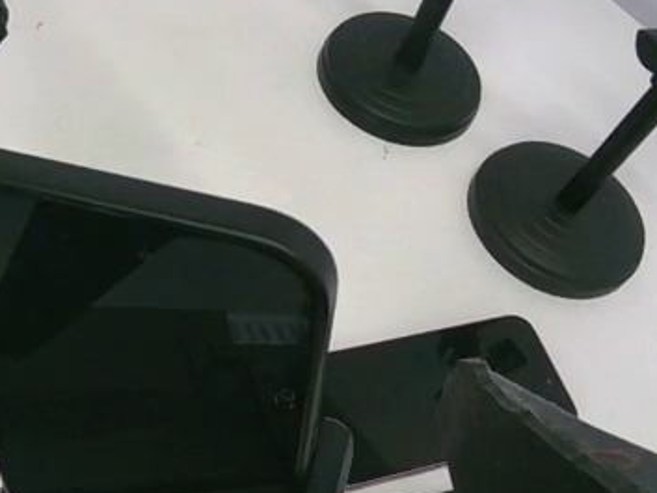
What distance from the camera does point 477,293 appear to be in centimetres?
48.1

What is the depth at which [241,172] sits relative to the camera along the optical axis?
0.483 meters

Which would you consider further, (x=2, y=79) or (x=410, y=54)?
(x=410, y=54)

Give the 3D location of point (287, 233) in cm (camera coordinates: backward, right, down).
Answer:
(-12.2, -0.7, -0.2)

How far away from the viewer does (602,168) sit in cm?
48.8

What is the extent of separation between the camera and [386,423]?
1.337 feet

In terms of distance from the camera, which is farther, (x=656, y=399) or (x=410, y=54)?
(x=410, y=54)

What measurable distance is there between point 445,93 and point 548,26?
0.151 metres

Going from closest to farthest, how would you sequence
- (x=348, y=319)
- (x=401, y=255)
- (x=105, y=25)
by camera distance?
1. (x=348, y=319)
2. (x=401, y=255)
3. (x=105, y=25)

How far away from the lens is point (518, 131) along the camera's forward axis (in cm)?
57.2

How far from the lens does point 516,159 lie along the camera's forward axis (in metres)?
0.537

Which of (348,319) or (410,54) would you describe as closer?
(348,319)

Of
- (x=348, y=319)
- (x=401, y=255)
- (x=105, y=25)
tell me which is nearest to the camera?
(x=348, y=319)

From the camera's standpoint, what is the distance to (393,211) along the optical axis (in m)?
0.500

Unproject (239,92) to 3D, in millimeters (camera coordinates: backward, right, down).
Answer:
(-520, -59, -99)

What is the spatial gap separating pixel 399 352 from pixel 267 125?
17.1 centimetres

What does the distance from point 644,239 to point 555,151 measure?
3.06 inches

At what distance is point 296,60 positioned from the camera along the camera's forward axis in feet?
1.814

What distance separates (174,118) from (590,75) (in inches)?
12.67

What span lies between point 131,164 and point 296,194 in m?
0.100

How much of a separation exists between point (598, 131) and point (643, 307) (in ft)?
0.472

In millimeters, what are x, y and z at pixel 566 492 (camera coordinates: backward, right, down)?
(-102, 29, 31)

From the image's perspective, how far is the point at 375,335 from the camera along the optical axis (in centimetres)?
44.3
